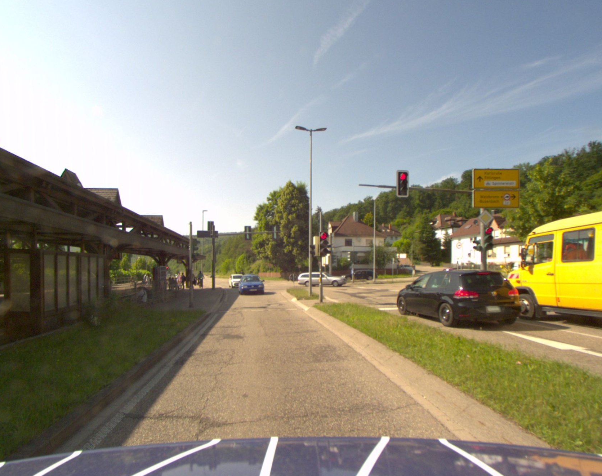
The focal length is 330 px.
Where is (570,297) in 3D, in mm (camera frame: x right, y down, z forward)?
(6420, 1470, 8328)

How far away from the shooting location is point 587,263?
8.68 m

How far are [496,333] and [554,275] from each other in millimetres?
2221

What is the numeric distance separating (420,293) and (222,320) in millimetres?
6608

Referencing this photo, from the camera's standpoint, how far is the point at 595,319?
779cm

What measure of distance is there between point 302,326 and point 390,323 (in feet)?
8.48

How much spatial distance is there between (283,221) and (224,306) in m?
40.4

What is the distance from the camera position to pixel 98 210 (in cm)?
1404

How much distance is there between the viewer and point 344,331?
26.9 ft

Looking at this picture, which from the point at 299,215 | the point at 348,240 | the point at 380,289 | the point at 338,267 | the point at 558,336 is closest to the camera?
the point at 558,336

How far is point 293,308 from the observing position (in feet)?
48.2

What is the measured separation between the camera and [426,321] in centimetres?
1028

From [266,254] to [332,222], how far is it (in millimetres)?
16914

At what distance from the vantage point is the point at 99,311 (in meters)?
8.88

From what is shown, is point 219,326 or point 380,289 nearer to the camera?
point 219,326

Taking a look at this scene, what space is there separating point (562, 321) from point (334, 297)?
431 inches

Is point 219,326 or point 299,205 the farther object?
point 299,205

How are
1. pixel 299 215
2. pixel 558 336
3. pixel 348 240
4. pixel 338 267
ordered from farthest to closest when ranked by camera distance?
pixel 348 240 > pixel 299 215 > pixel 338 267 > pixel 558 336

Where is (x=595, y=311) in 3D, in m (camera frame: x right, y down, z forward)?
(6.52, 1.67, 7.75)

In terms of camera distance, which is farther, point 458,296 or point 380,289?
point 380,289

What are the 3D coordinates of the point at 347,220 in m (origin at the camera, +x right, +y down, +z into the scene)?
(8.87, -3.28, 66.97)

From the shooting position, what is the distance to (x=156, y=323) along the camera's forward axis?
9741mm

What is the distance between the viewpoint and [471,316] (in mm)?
7906
